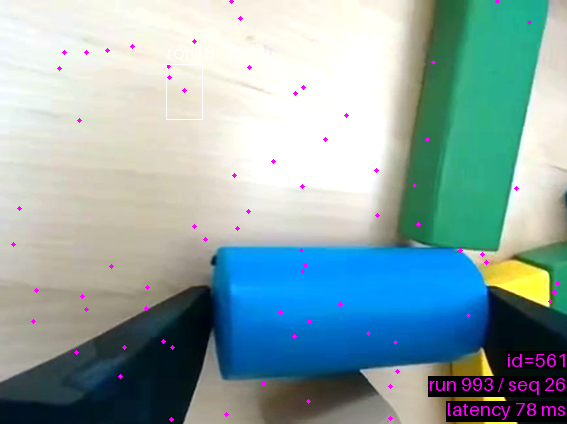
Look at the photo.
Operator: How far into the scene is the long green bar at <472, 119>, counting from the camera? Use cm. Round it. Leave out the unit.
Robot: 10
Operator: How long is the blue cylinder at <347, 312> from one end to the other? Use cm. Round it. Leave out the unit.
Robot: 6
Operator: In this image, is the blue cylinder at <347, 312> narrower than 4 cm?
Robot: yep
